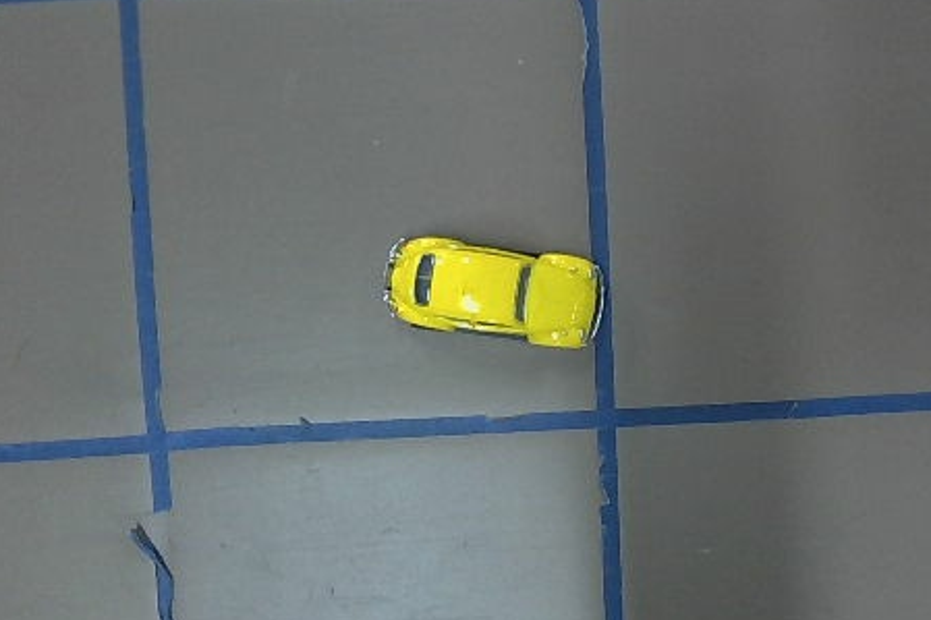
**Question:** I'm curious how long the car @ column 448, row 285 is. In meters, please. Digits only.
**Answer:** 0.112

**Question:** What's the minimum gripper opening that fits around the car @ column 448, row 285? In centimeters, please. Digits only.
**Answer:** 4.1

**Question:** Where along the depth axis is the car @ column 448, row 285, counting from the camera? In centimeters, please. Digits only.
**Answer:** 47.7

